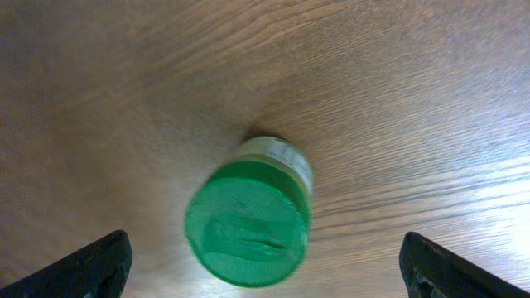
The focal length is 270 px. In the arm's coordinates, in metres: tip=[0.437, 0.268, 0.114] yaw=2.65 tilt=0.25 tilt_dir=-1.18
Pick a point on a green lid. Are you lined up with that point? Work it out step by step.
Green lid: at (247, 214)
Spot straight below the gripper: (276, 203)
Error right in the picture ≈ -0.014 m
Error up in the picture ≈ -0.008 m
Picture right, in the arm's axes = (cos(yaw), sin(yaw)) = (cos(2.65), sin(2.65)) = (-0.882, 0.472)
Picture up, in the arm's axes = (-sin(yaw), cos(yaw)) = (-0.472, -0.882)
Move = error right × picture right + error up × picture up = -0.014 × (-0.882, 0.472) + (-0.008) × (-0.472, -0.882) = (0.016, 0.000) m
Target = tip + move = (0.437, 0.268) + (0.016, 0.000) = (0.453, 0.268) m
Distance to move = √(0.016² + 0.000²) = 0.016 m
Lined up (within 0.02 m)? 0.016 < 0.02, so yes
